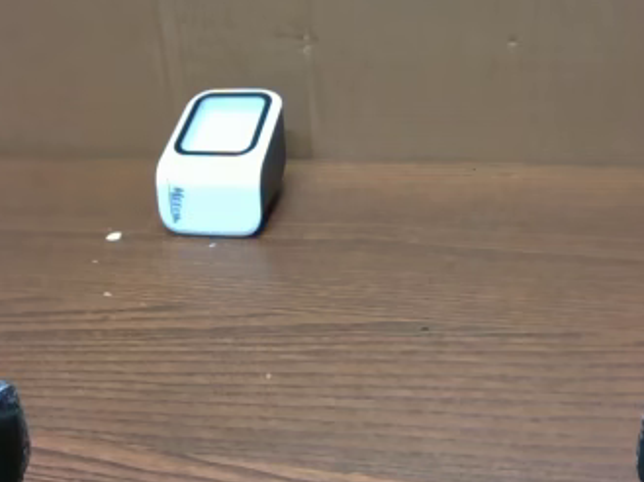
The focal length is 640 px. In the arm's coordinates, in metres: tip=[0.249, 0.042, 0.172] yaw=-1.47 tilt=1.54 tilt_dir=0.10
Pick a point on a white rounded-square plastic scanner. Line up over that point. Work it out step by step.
White rounded-square plastic scanner: at (224, 159)
Spot straight below the gripper: below the picture
Error right in the picture ~ -0.097 m
Error up in the picture ~ 0.406 m
Picture right, in the arm's axes = (cos(yaw), sin(yaw)) = (cos(-1.47), sin(-1.47)) = (0.101, -0.995)
Picture up, in the arm's axes = (-sin(yaw), cos(yaw)) = (0.995, 0.101)
Move = error right * picture right + error up * picture up = -0.097 * (0.101, -0.995) + 0.406 * (0.995, 0.101) = (0.394, 0.138) m
New position = tip + move = (0.249, 0.042) + (0.394, 0.138) = (0.643, 0.180) m
Length of the move = sqrt(0.394**2 + 0.138**2) = 0.417 m
Already lined up (within 0.02 m)? 0.417 >= 0.02, so no
